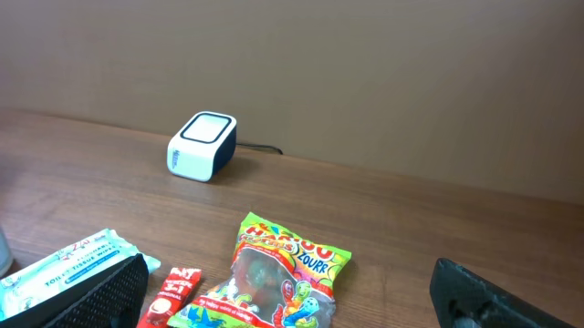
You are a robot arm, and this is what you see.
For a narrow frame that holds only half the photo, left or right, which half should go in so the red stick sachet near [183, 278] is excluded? Right.
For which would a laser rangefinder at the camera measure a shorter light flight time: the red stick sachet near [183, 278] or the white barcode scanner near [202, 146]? The red stick sachet.
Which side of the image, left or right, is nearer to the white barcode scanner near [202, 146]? Left.
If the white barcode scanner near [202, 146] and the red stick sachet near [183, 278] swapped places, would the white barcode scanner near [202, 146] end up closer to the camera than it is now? Yes.
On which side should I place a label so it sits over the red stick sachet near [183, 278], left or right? Left.
